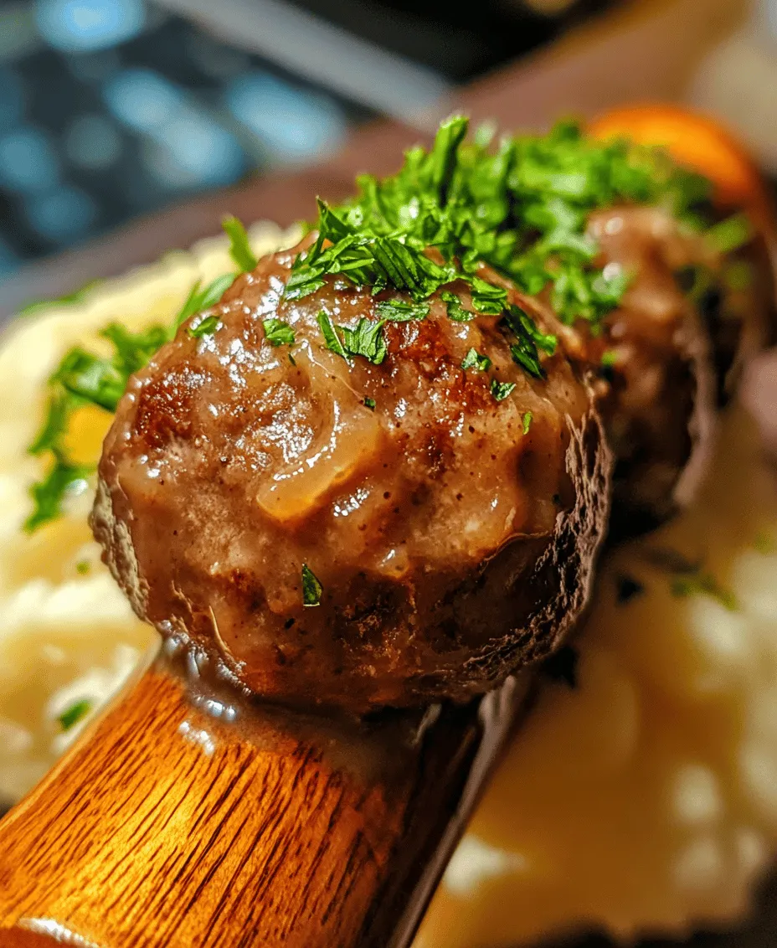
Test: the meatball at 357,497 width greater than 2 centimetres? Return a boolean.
True
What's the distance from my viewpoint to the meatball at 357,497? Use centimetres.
10.8 centimetres
